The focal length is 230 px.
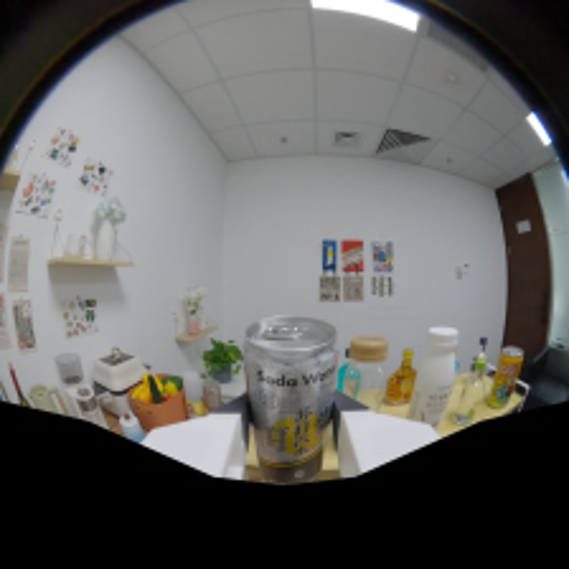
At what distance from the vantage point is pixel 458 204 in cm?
180.7

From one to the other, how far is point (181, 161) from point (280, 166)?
43.07 inches

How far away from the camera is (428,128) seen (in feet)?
3.908

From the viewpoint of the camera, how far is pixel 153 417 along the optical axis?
1.716 ft

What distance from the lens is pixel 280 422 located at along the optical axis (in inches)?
3.67

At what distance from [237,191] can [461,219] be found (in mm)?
2482

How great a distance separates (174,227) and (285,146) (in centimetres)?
132.2

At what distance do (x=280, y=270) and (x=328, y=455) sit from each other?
1858 mm

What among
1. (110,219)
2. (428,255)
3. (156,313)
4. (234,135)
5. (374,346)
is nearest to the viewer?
(374,346)

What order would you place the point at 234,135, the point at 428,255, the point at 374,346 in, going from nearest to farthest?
the point at 374,346 < the point at 234,135 < the point at 428,255

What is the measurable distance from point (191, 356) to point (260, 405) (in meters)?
1.584

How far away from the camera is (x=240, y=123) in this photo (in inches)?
55.91

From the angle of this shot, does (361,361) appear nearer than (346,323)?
Yes

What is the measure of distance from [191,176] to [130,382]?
1.411 metres

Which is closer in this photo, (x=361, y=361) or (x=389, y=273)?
(x=361, y=361)

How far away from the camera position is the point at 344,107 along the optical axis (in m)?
1.212

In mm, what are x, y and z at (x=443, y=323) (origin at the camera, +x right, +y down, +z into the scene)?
(1646, 393, 1848)

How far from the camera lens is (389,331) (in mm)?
1917

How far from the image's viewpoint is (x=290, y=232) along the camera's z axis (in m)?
2.008

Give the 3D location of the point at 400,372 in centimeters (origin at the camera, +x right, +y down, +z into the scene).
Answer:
(18.2, 13.6, 29.7)

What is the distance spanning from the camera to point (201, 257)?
65.20 inches

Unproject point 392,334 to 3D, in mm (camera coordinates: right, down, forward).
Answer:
(1029, 459, 1914)

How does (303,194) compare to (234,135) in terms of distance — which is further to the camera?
(303,194)
